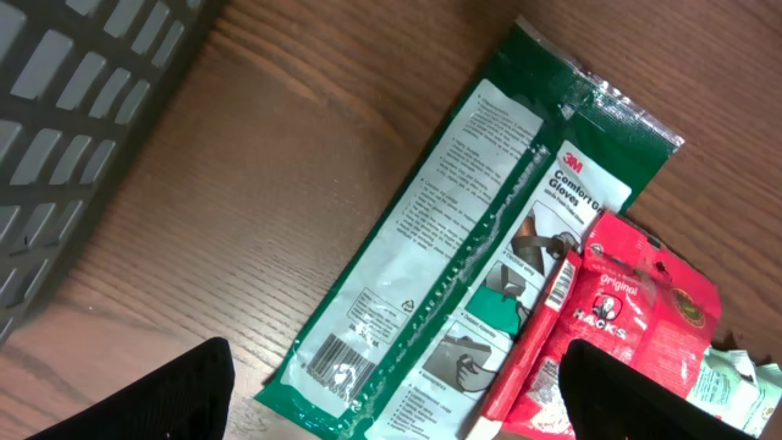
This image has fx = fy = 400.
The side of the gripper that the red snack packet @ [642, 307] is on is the right.
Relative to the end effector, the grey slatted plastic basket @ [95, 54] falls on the left.
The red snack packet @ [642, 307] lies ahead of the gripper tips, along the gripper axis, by 5 inches.
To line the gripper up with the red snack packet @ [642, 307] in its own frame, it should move 6 inches to the right and 3 inches down.
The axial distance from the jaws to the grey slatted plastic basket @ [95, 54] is 4 inches.
